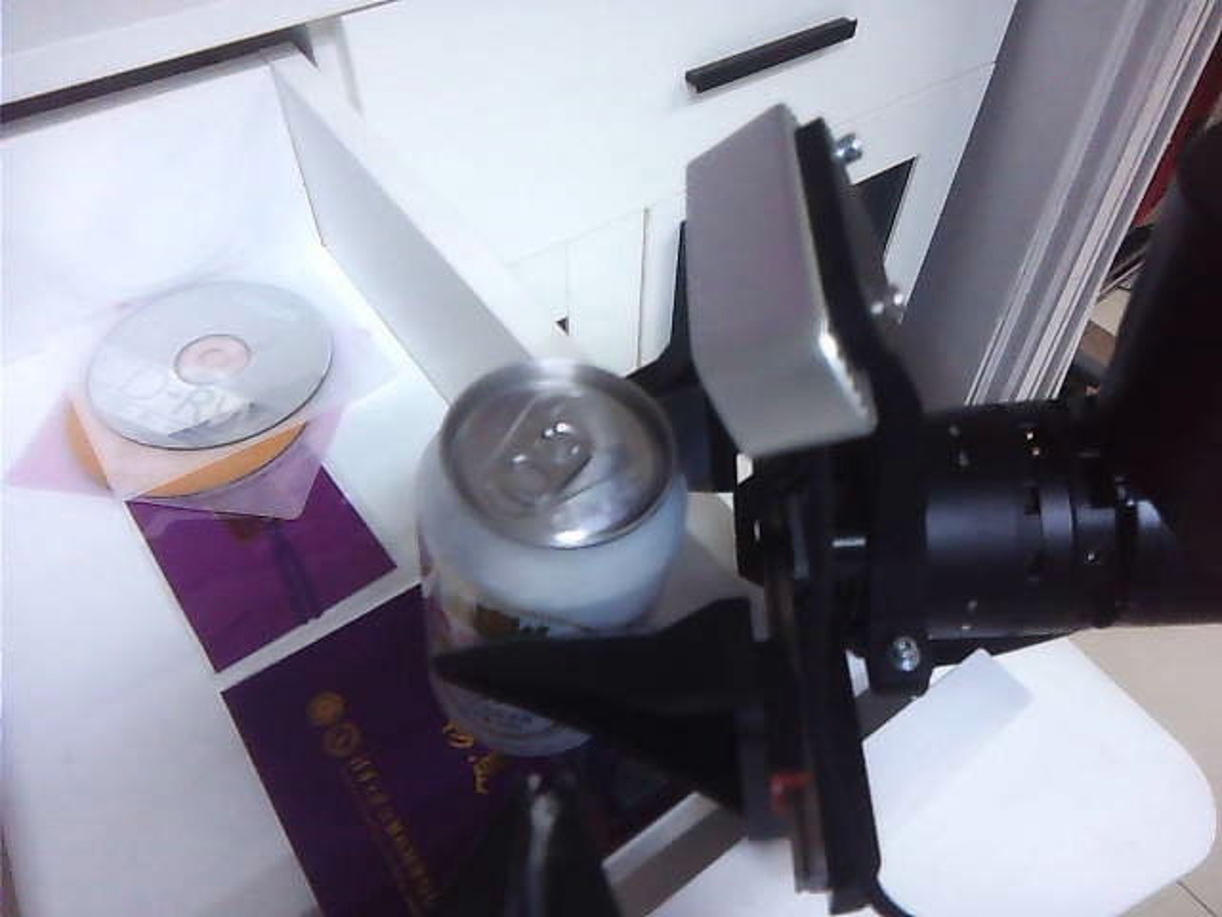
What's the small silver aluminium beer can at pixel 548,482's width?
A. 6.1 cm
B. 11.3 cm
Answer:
A.
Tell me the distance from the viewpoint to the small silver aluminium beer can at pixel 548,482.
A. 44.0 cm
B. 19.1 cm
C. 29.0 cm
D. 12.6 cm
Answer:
B.
